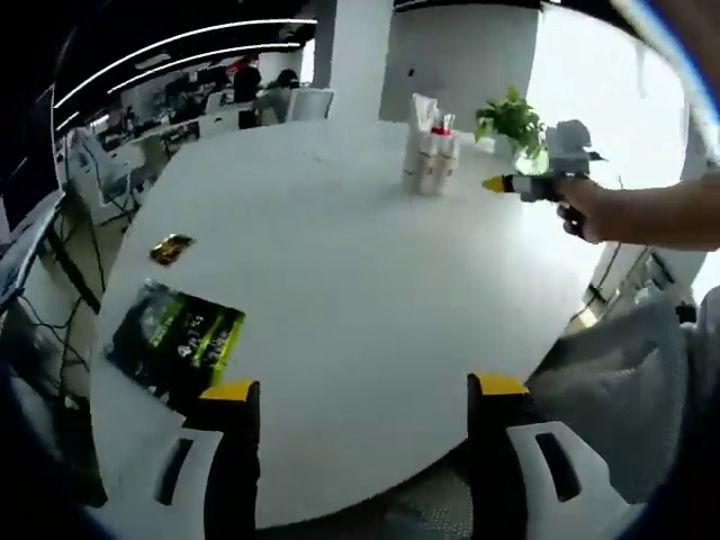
Taking the small gold packet at 171,248 as the reference, how far behind it is point 303,133 in depth (inches)? Digits only. 18.9
how far is the small gold packet at 171,248 from the dark green packet at 178,334 in real life
Use inches. Digits only. 6.1
Quick one: depth of the dark green packet at 178,334 (inches)? Digits only. 6.7
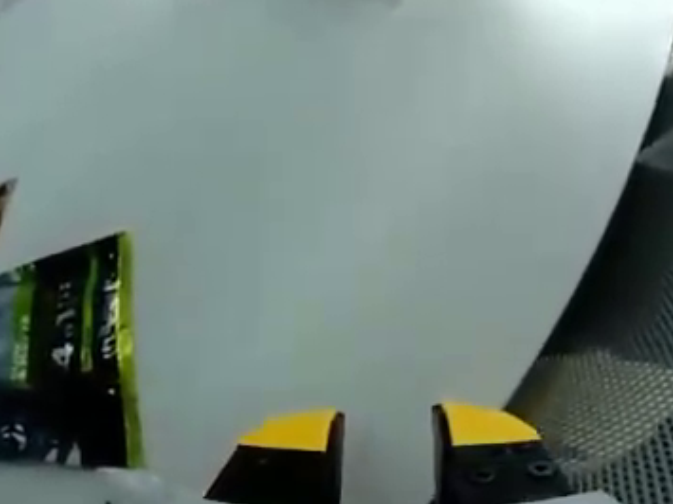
how far is point 537,311 from the green packet at 57,351 in real life
Use inches. Digits only. 9.0
Quick one: depth of the green packet at 57,351 (inches)? Digits only. 6.6
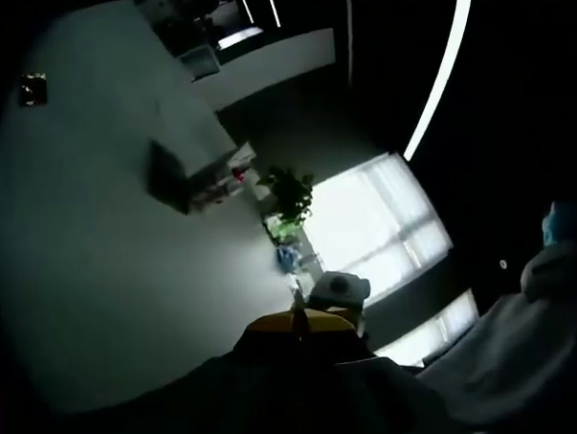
how far is the green plant at 288,194 from the dark box at 167,176 in real life
Use inches. Digits only. 34.4
Quick one: depth of the dark box at 167,176 (inches)? Digits only. 14.8
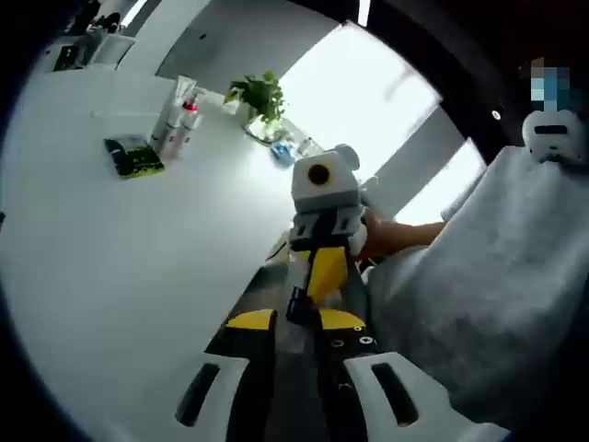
how far is point 304,98 from point 155,136 in real life
Use inches. Digits only. 94.3
Quick one: depth of point 257,136 (inches)? Digits only. 39.2
